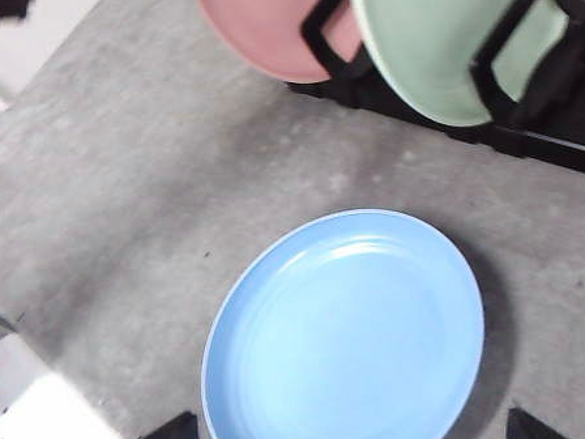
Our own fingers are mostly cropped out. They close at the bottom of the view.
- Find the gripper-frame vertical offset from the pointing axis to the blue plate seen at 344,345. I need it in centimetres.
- 10.7 centimetres down
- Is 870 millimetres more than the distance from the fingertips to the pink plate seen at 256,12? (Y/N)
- Y
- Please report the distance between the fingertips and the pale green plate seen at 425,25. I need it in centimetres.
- 32.5 centimetres
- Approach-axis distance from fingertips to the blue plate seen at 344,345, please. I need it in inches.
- 9.8 inches
